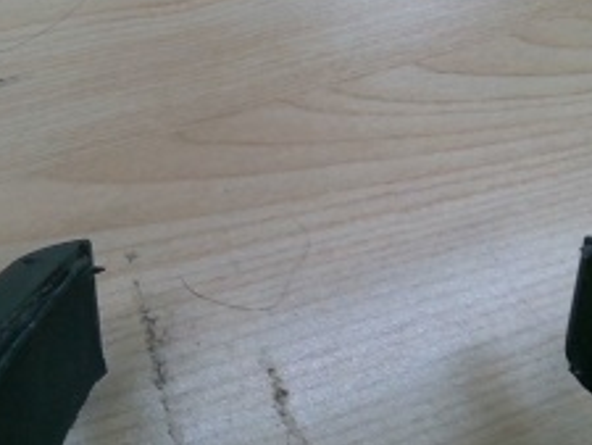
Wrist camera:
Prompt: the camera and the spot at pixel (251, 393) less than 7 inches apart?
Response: yes

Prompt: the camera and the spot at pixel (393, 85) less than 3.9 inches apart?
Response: no

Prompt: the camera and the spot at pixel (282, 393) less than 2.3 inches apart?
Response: no

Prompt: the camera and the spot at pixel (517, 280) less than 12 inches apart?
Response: yes

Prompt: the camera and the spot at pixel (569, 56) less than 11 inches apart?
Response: yes

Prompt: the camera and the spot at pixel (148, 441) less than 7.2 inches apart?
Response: yes

